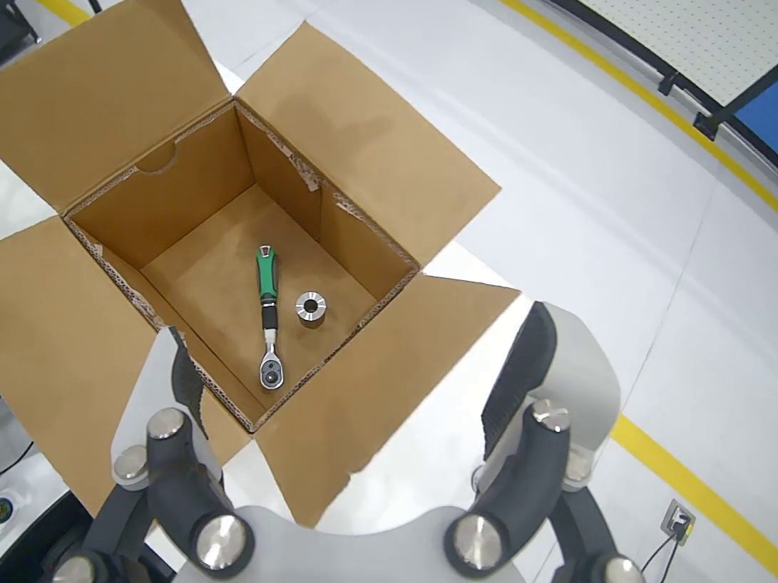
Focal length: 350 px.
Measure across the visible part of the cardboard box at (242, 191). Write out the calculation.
True span: about 46.1 cm
Opposite edges: (30, 433), (358, 61)
Span in the image = sqrt((358 - 30)^2 + (433 - 61)^2) = 496 px
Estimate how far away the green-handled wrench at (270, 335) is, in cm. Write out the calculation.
True span: about 19.8 cm
Opposite edges: (267, 245), (272, 389)
Span in the image = sqrt((272 - 267)^2 + (389 - 245)^2) = 144 px
Depth = focal length * true span / span in the image = 350 * 19.8 / 144 = 48.1 cm
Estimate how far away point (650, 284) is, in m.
1.349
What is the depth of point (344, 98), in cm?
38.0
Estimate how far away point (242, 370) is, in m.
0.459
